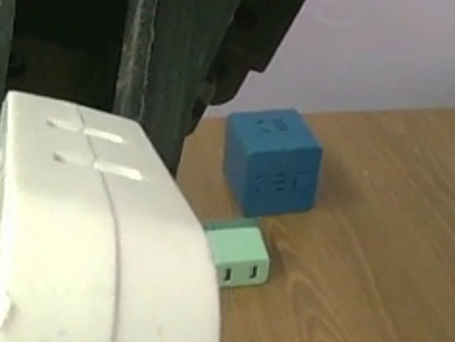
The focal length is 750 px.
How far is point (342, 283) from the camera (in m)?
0.528
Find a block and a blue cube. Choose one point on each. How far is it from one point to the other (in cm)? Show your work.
Block: at (240, 256), depth ≈ 50.4 cm
Blue cube: at (271, 162), depth ≈ 55.4 cm
Difference in the image plane ≈ 7.2 cm
Depth difference = 55.4 - 50.4 = 5.0 cm
Distance = √(difference in the image plane² + depth difference²) = √(7.2² + 5.0²) = 8.8 cm
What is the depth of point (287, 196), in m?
0.578
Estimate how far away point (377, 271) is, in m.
0.540
